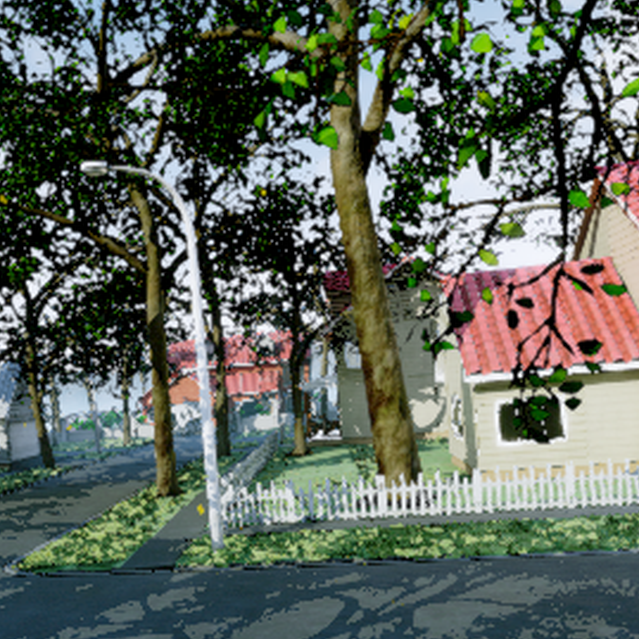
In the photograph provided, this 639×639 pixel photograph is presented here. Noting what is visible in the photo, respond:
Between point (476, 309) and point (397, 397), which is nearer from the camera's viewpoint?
point (397, 397)

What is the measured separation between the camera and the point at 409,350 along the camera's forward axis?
4170cm

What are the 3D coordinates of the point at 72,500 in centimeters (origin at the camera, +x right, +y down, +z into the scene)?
(-959, 700, 2763)

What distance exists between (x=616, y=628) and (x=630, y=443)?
45.7ft

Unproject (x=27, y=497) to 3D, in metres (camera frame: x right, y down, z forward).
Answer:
(-12.14, 7.38, 29.30)

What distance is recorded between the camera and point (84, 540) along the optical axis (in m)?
18.8

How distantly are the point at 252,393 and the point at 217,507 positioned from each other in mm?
60867

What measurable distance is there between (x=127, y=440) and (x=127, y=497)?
31308 mm

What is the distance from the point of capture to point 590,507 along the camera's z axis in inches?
764

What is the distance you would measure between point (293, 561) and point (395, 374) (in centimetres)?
712

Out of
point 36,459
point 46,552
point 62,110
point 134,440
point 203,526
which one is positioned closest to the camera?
point 46,552

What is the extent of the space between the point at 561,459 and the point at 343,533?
8832 millimetres

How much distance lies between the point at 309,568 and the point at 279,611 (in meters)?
2.96

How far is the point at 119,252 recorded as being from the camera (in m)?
27.2

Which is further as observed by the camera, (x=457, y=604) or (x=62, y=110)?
(x=62, y=110)

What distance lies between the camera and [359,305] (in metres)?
21.2

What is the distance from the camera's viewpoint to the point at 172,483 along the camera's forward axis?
26.5 m

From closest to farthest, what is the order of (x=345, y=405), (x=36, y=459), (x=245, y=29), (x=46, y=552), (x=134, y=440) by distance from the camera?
(x=46, y=552), (x=245, y=29), (x=345, y=405), (x=36, y=459), (x=134, y=440)

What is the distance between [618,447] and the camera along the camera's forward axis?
78.1 feet

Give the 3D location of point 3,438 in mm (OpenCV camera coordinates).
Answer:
(-18856, 7049, 42301)

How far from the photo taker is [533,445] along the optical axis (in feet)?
78.2

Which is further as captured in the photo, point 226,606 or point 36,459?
point 36,459

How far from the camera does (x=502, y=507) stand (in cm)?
1944
